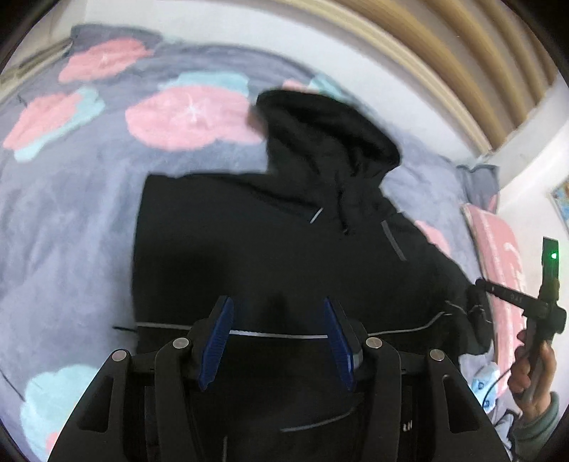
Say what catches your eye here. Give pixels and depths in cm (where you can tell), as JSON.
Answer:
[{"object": "grey quilt", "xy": [71, 213]}, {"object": "pink pillow", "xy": [498, 256]}, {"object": "black hooded jacket", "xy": [285, 249], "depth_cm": 19.5}, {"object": "striped wooden headboard", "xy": [445, 53]}]

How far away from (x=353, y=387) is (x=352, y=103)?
0.635 meters

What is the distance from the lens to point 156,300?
0.131 meters

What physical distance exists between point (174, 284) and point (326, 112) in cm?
32.6

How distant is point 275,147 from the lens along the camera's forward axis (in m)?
0.295

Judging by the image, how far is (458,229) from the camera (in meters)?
0.541

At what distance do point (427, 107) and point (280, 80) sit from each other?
56.2cm

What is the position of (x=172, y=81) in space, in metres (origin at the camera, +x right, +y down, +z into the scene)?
(-0.184, -0.267, 0.262)

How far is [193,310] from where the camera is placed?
0.138 meters

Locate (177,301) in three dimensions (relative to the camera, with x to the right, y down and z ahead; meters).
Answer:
(-0.073, 0.042, 0.136)

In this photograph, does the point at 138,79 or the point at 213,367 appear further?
the point at 138,79

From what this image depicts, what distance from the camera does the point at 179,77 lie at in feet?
0.896

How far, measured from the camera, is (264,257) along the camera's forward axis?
181mm

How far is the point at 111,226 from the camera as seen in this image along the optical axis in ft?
0.525

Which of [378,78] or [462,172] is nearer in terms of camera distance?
[378,78]

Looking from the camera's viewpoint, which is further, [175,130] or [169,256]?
[175,130]

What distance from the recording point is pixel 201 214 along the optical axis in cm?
17.3

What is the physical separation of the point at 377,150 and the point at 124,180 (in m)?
0.396
